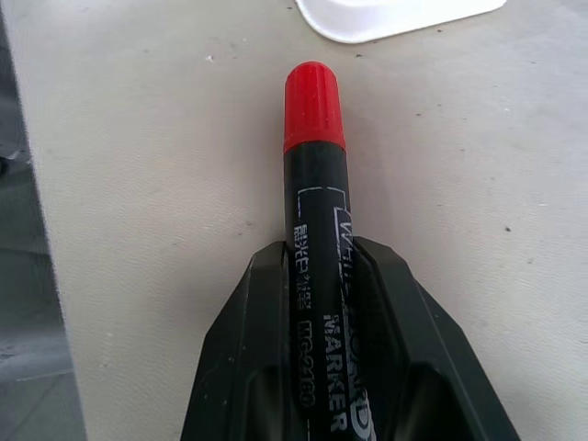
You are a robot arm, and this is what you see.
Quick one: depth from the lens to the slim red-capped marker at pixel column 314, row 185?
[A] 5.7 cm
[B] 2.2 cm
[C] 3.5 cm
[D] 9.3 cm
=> D
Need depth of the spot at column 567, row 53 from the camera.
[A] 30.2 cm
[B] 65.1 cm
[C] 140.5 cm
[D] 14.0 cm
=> D
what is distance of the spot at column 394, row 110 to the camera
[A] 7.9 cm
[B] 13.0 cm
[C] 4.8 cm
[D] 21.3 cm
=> B
